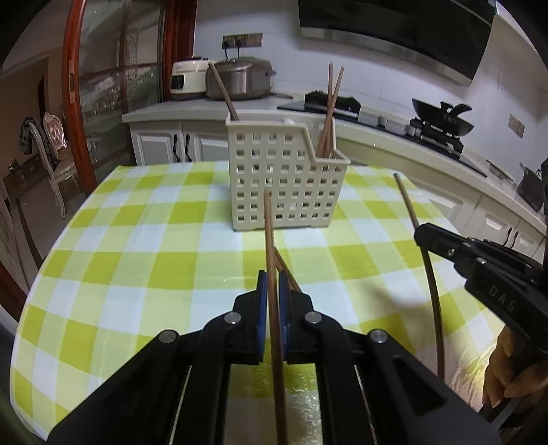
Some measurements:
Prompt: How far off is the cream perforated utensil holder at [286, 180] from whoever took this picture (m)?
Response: 0.248 m

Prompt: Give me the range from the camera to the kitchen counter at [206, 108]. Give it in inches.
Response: 24.7 in

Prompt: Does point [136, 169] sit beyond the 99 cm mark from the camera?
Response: no

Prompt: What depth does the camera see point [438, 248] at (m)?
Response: 0.120 m

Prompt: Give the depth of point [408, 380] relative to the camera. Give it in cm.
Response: 4.5 cm

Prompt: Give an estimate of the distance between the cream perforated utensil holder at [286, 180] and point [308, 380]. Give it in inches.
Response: 8.5 in

